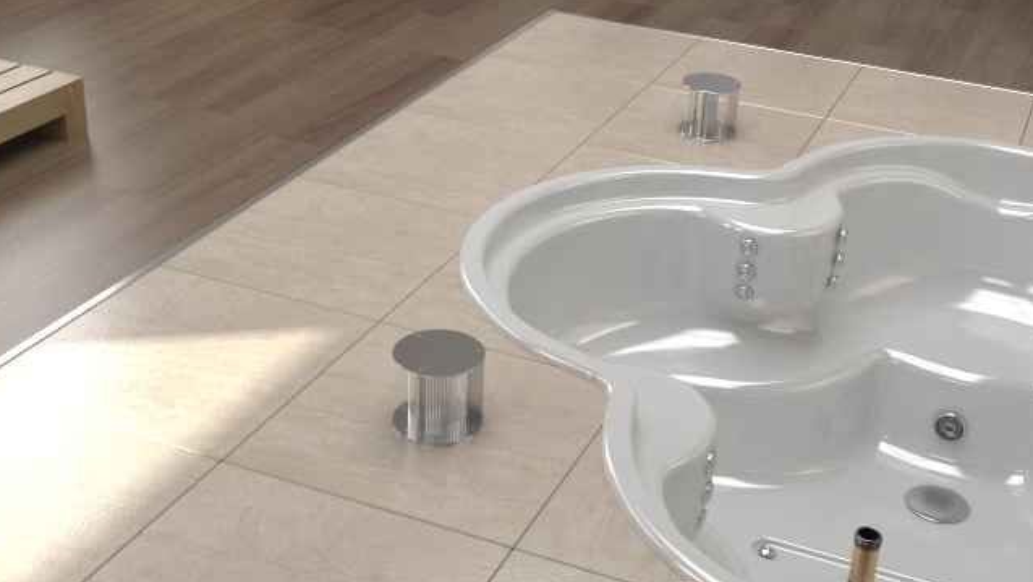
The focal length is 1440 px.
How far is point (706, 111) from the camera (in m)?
3.58
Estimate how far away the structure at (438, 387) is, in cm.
235.5
